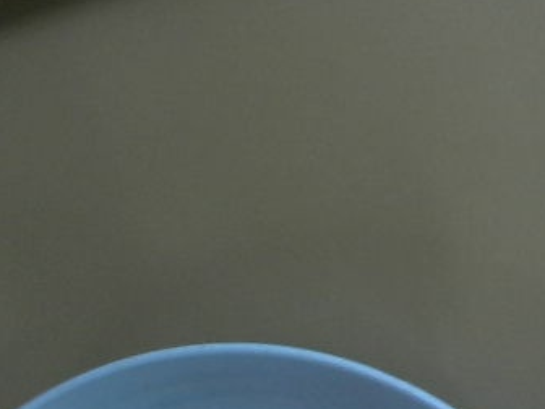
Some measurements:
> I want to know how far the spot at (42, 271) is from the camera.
roughly 0.251 m
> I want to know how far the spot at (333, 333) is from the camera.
roughly 0.235 m
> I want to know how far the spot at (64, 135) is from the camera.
roughly 0.246 m
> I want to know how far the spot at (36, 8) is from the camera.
roughly 0.245 m
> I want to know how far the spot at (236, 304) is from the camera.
roughly 0.240 m
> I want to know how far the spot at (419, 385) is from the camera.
roughly 0.231 m
